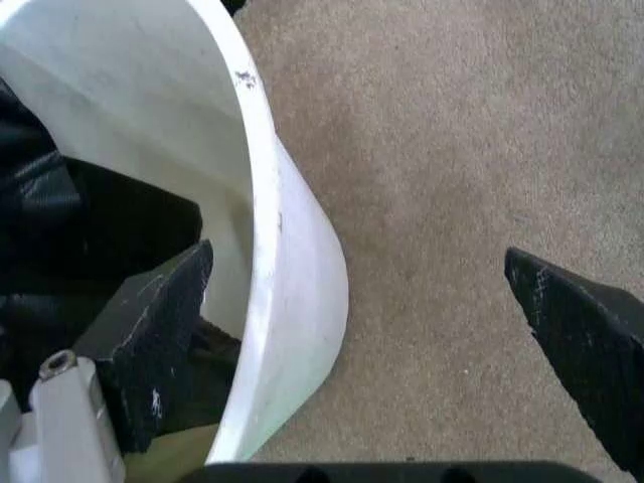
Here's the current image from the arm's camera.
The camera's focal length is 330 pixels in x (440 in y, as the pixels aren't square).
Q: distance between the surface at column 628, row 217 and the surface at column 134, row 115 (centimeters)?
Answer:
~44.9 centimeters
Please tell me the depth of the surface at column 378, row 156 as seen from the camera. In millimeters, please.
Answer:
It's about 393 millimeters away.
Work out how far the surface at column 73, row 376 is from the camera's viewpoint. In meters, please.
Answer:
I'd estimate 0.063 meters.
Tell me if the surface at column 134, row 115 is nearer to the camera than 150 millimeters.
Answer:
Nope.
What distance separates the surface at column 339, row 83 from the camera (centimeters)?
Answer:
I'd estimate 42.5 centimeters.
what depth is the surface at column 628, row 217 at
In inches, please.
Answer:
Close to 11.9 inches.
